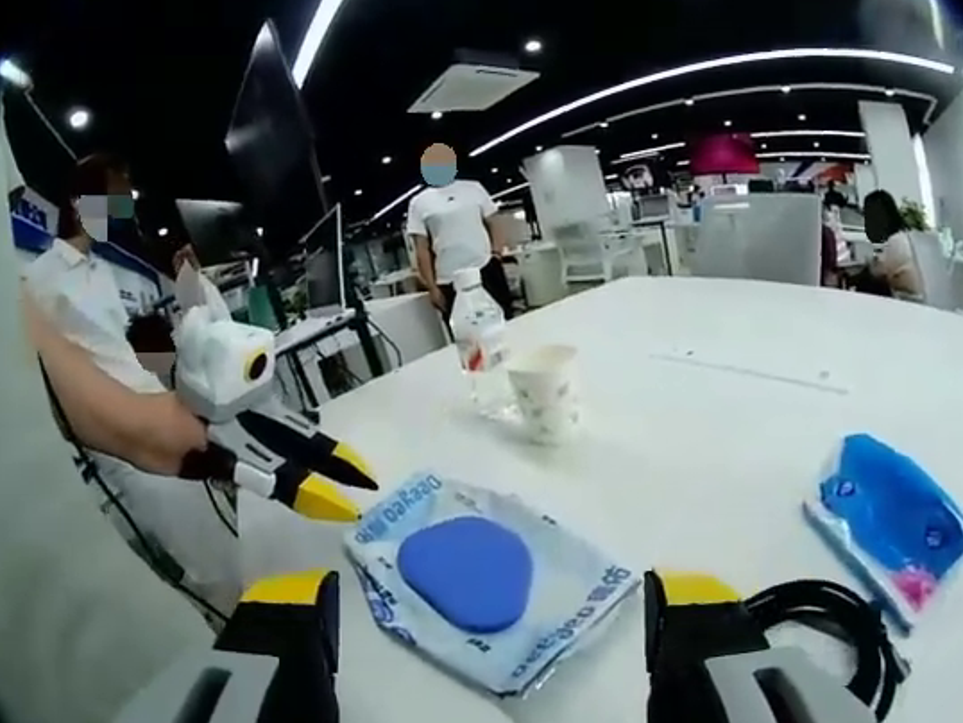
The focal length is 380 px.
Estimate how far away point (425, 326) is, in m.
2.128
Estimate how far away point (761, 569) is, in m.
0.171
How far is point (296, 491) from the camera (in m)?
0.247
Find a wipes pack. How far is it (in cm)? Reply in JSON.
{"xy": [473, 577], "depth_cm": 23.9}
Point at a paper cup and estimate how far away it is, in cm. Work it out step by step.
Position in the image: (541, 373)
Endpoints: (516, 396), (577, 392)
Apparent span = √((577 - 516)² + (396 - 392)²) = 61 px
True span ≈ 5.7 cm
Depth = focal length · true span / apparent span = 380 · 5.7 / 61 = 35.5 cm
